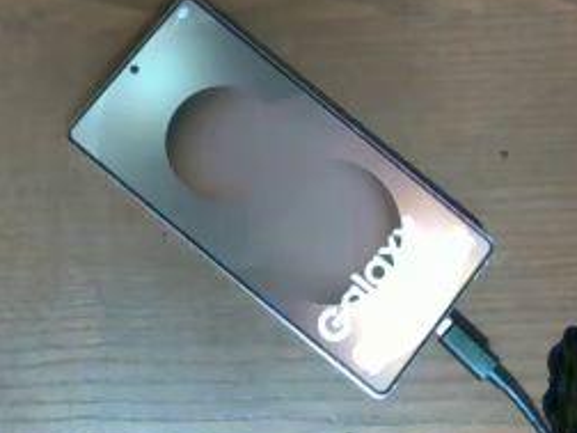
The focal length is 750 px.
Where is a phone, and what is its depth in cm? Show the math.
Pixel: (234, 150)
Edge pixels: (125, 62), (438, 319)
Apparent size = sqrt((438 - 125)^2 + (319 - 62)^2) = 405 px
Actual size: about 15.9 cm
Distance = focal length * actual size / apparent size = 750 * 15.9 / 405 = 29.4 cm
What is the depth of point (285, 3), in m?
0.316
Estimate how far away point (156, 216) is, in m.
0.295
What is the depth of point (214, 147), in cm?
29.4
